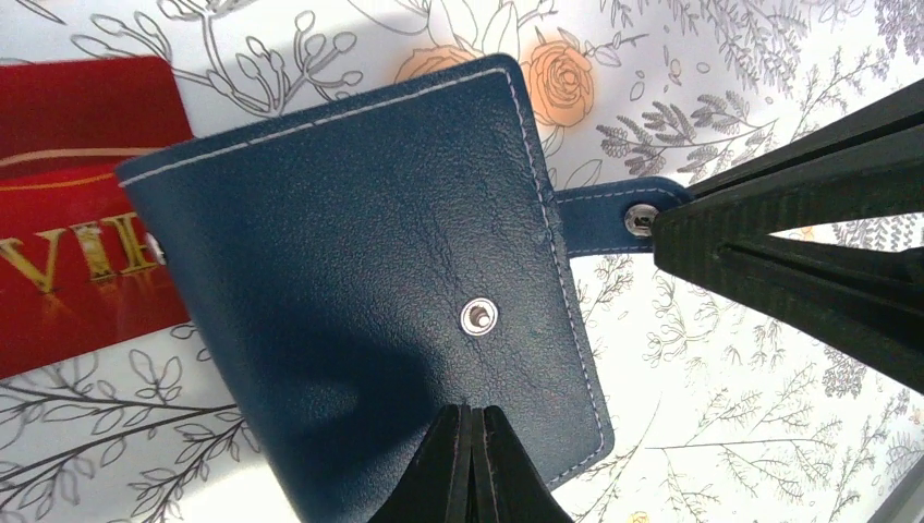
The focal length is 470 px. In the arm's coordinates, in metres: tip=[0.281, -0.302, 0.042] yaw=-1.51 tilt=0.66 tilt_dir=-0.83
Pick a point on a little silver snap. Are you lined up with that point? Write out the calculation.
Little silver snap: pixel (479, 311)
Going straight down, the gripper lands at: (405, 386)
Offset right in the image ≈ 0.004 m
Offset up in the image ≈ 0.023 m
Image right, in the arm's axes = (cos(yaw), sin(yaw)) = (cos(-1.51), sin(-1.51)) = (0.061, -0.998)
Image up, in the arm's axes = (-sin(yaw), cos(yaw)) = (0.998, 0.061)
Move = offset right · image right + offset up · image up = 0.004 · (0.061, -0.998) + 0.023 · (0.998, 0.061) = (0.023, -0.003) m
New position = tip + move = (0.281, -0.302) + (0.023, -0.003) = (0.304, -0.305) m
Length of the move = √(0.023² + (-0.003)²) = 0.023 m
Lined up (within 0.02 m)? 0.023 ≥ 0.02, so no
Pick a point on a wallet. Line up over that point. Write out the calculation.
Wallet: pixel (354, 223)
Going straight down, the gripper lands at: (405, 386)
Offset right in the image ≈ -0.023 m
Offset up in the image ≈ 0.041 m
Image right, in the arm's axes = (cos(yaw), sin(yaw)) = (cos(-1.51), sin(-1.51)) = (0.061, -0.998)
Image up, in the arm's axes = (-sin(yaw), cos(yaw)) = (0.998, 0.061)
Move = offset right · image right + offset up · image up = -0.023 · (0.061, -0.998) + 0.041 · (0.998, 0.061) = (0.040, 0.025) m
New position = tip + move = (0.281, -0.302) + (0.040, 0.025) = (0.321, -0.277) m
Length of the move = √(0.040² + 0.025²) = 0.047 m
Already lined up (within 0.02 m)? 0.047 ≥ 0.02, so no
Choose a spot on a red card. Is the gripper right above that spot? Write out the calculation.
Red card: pixel (90, 111)
Going straight down, the gripper lands at: (405, 386)
Offset right in the image ≈ -0.064 m
Offset up in the image ≈ 0.064 m
Image right, in the arm's axes = (cos(yaw), sin(yaw)) = (cos(-1.51), sin(-1.51)) = (0.061, -0.998)
Image up, in the arm's axes = (-sin(yaw), cos(yaw)) = (0.998, 0.061)
Move = offset right · image right + offset up · image up = -0.064 · (0.061, -0.998) + 0.064 · (0.998, 0.061) = (0.060, 0.068) m
New position = tip + move = (0.281, -0.302) + (0.060, 0.068) = (0.341, -0.234) m
Length of the move = √(0.060² + 0.068²) = 0.091 m
Lined up (within 0.02 m)? 0.091 ≥ 0.02, so no
